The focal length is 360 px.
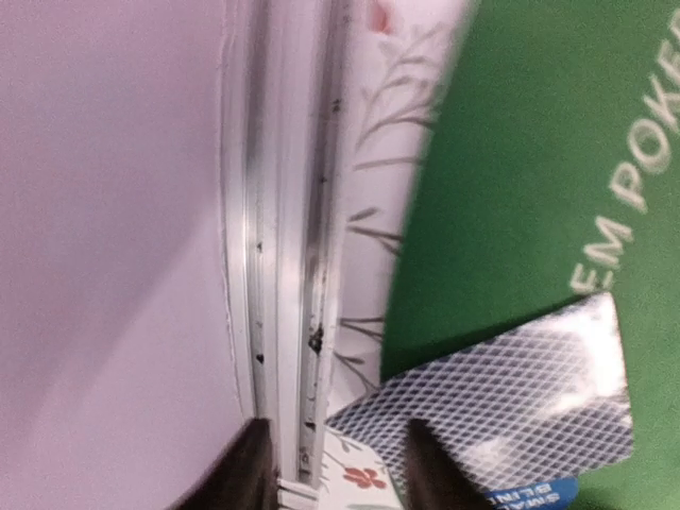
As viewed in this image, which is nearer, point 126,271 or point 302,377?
point 126,271

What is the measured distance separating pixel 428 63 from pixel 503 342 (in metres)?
0.068

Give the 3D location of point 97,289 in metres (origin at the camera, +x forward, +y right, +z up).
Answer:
(0.096, -0.075, -0.012)

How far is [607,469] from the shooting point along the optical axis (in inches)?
3.57

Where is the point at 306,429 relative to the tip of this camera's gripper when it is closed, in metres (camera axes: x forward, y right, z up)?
(0.064, -0.015, -0.034)

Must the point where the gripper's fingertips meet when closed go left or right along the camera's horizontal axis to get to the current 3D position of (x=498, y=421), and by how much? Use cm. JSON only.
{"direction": "right", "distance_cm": 4.7}

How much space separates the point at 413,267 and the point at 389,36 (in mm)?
52

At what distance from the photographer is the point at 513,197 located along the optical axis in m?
0.071

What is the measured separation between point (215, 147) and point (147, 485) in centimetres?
15.9

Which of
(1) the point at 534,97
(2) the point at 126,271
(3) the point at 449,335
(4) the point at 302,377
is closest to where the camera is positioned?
(1) the point at 534,97

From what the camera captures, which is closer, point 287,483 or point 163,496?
point 163,496

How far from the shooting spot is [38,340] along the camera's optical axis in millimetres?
75

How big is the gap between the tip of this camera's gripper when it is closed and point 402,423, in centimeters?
2.1

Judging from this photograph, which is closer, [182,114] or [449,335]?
[449,335]

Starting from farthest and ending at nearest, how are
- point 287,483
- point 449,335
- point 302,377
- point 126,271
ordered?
point 287,483 > point 302,377 > point 126,271 > point 449,335

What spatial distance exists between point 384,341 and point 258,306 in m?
0.092

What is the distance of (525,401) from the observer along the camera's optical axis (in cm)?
8.6

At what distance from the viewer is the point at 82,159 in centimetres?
8.1

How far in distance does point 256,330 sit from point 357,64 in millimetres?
144

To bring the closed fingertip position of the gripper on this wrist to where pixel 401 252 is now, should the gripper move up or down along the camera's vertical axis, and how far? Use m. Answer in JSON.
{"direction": "up", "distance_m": 0.051}

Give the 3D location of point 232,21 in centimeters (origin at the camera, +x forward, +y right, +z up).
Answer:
(11.7, -4.0, 8.8)

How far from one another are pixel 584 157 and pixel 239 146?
121mm

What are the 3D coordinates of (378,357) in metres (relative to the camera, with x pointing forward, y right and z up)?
(0.099, 0.012, -0.030)

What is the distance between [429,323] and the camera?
0.088 m

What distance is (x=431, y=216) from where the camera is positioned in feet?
0.256

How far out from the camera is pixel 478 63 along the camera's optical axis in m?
0.062

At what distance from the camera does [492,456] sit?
0.315 feet
